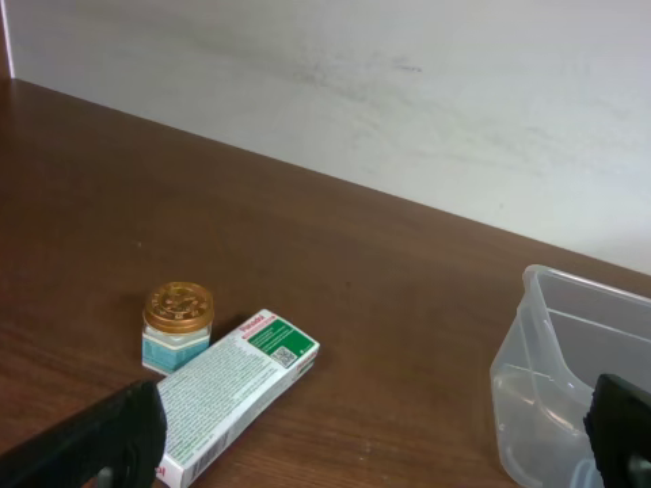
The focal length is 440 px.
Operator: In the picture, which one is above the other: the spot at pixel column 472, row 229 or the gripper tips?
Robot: the spot at pixel column 472, row 229
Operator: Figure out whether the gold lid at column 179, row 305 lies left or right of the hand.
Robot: left
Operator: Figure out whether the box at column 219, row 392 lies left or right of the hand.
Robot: left
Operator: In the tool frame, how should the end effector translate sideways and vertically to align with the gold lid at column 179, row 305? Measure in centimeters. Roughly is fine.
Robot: 12 cm left, then 8 cm down
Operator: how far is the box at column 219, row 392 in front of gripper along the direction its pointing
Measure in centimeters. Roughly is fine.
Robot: 12 cm
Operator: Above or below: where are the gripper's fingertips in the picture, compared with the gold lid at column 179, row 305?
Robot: below
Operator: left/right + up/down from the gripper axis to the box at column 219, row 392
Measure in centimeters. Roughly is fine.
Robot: 9 cm left, then 11 cm down
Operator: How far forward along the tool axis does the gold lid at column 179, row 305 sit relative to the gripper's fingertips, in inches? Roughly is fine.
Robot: 6 in
